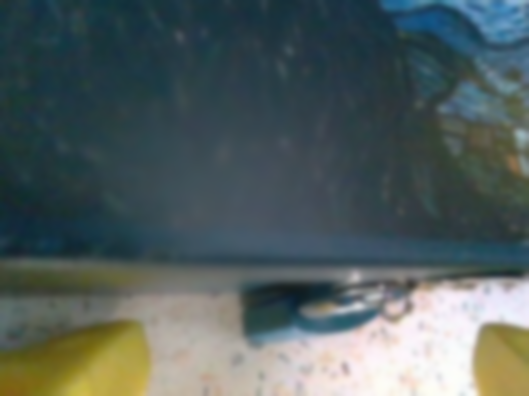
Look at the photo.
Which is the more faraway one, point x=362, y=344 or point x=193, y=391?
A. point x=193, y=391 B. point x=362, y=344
B
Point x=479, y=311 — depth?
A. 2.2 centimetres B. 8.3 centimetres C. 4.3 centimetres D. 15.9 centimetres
D
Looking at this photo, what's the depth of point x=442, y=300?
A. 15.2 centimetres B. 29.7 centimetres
A
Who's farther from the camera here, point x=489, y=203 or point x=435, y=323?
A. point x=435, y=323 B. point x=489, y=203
A
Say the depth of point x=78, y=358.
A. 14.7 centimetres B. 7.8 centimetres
B
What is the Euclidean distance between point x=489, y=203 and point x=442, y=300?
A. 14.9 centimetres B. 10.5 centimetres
B
